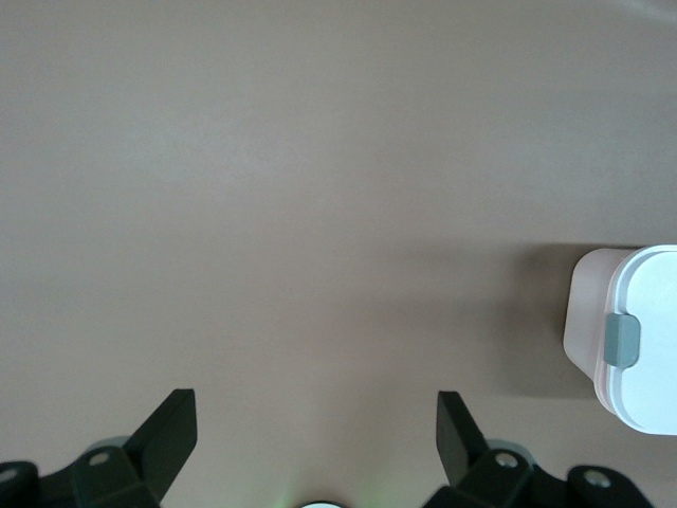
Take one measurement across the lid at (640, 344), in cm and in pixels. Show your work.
Real span ≈ 23.2 cm
Opposite edges: (640, 250), (640, 430)
Apparent span = 430 - 250 = 180 px
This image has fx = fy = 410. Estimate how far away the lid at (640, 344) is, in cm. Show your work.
Depth = focal length × real span / apparent span = 410 × 23.2 / 180 = 52.8 cm
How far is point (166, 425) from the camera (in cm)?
12.6
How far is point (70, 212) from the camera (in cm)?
63.6
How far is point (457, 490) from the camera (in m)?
0.087
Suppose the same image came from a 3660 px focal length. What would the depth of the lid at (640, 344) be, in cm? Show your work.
Depth = focal length × real span / apparent span = 3660 × 23.2 / 180 = 471.7 cm
